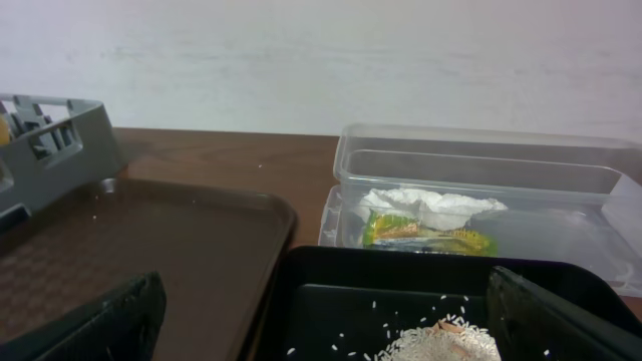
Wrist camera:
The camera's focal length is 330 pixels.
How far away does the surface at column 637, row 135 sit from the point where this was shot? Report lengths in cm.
56.0 cm
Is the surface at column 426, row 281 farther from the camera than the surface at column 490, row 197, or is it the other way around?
The surface at column 490, row 197
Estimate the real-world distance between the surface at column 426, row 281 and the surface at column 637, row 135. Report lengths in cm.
55.1 cm
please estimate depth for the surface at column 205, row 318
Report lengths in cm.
27.6 cm
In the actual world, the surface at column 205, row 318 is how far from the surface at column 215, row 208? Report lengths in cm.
16.4 cm
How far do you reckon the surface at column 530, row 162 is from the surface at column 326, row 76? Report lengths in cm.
33.9 cm
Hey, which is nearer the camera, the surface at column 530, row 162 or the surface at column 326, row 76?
The surface at column 530, row 162
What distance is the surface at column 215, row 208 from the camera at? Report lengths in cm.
41.4 cm
